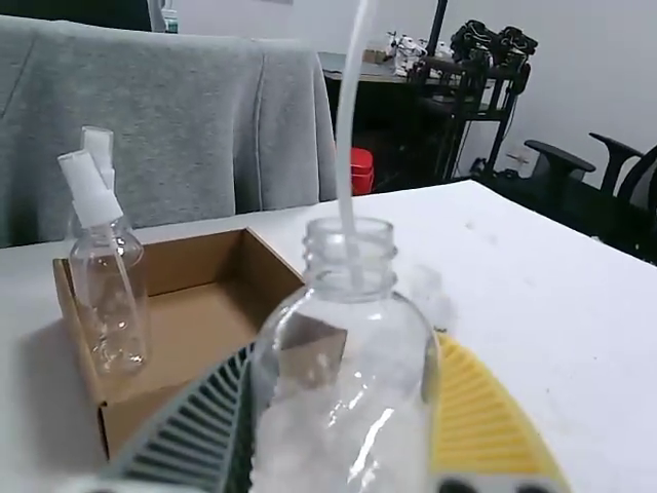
The camera depth at the open bottle at pixel (344, 349) is 10 cm.
Between the surface at (398, 20) and the surface at (122, 371), the one closer to the camera is the surface at (122, 371).
The vector from the open bottle at pixel (344, 349) to the surface at (4, 66) has a length of 39 cm.
